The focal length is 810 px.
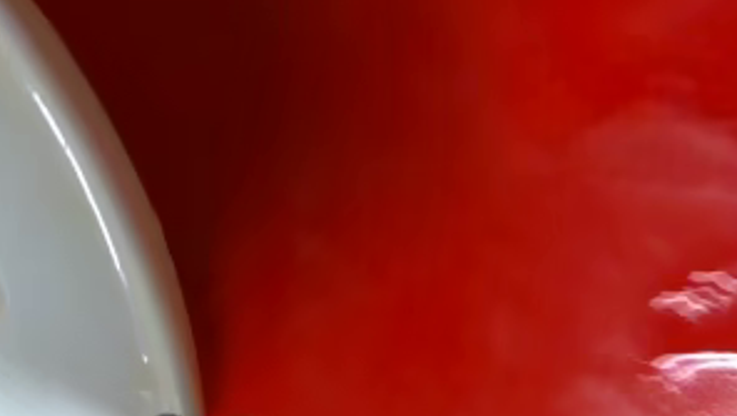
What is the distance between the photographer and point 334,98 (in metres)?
0.092

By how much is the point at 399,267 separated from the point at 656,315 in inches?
1.13

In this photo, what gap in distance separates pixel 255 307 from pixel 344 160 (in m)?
0.023

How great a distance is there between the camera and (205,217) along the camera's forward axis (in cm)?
9.7

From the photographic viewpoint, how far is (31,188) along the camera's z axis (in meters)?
0.093

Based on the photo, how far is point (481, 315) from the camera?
102mm

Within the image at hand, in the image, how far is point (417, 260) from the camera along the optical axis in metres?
0.099

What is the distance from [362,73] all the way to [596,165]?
1.06 inches

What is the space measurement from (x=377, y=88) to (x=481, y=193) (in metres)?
0.017

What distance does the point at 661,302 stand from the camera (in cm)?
9.9

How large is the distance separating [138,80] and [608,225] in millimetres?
55

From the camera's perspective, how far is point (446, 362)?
10.5 centimetres

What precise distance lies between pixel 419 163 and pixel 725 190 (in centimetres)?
3.1

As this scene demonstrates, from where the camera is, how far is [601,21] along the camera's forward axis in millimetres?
88

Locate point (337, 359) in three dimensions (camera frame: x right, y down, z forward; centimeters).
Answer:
(-0.4, 1.9, 10.5)

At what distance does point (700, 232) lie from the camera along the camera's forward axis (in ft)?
0.314

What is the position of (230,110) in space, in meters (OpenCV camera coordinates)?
(-0.016, -0.011, 0.093)

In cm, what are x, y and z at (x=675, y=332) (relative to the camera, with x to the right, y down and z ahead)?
(3.4, 1.4, 10.1)
